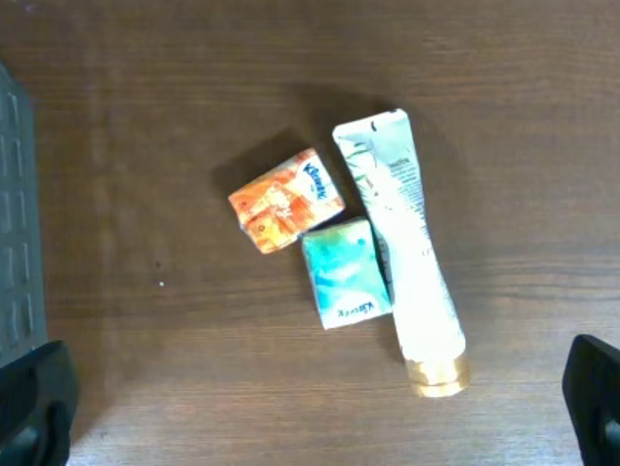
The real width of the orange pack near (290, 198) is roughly 5 cm.
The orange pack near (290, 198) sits 37 cm from the camera.
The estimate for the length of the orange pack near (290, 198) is 8 cm.
